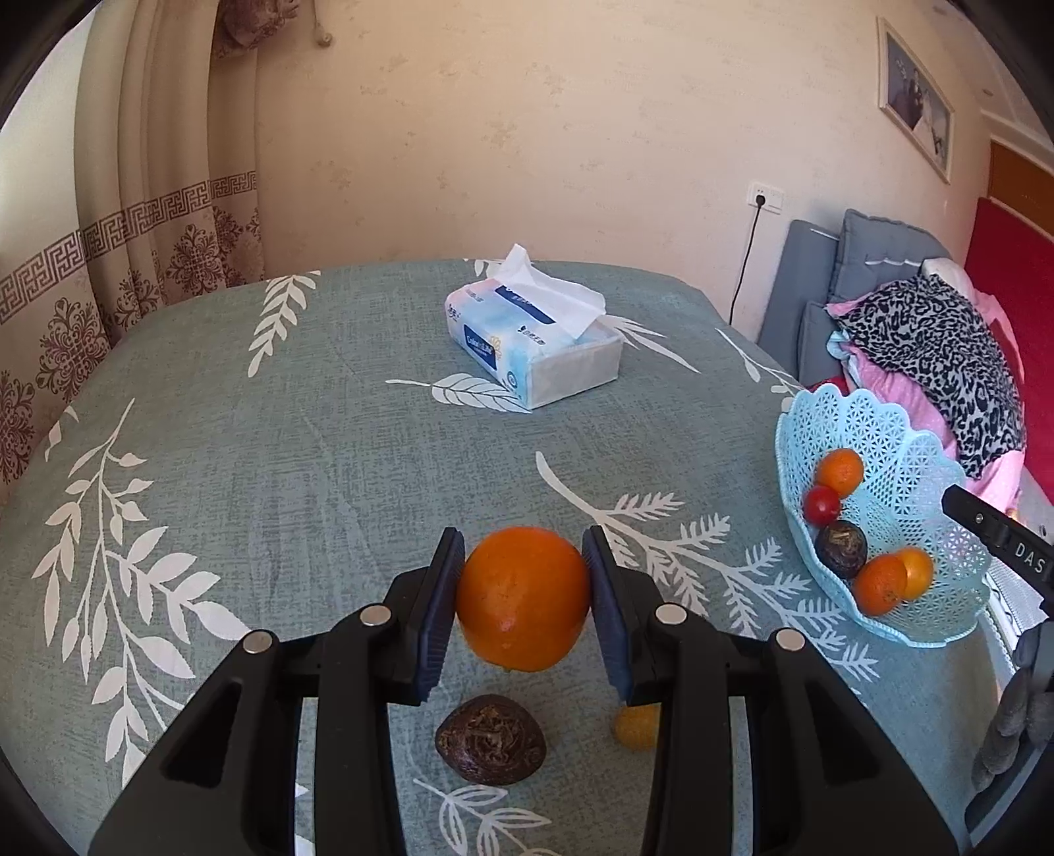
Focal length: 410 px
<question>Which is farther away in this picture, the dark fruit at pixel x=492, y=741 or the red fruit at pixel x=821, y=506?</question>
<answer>The red fruit</answer>
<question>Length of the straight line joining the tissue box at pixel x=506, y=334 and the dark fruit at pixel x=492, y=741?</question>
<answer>~9.7 in</answer>
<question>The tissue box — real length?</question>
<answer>~5.7 in</answer>
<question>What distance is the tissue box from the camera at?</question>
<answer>~11.0 in</answer>
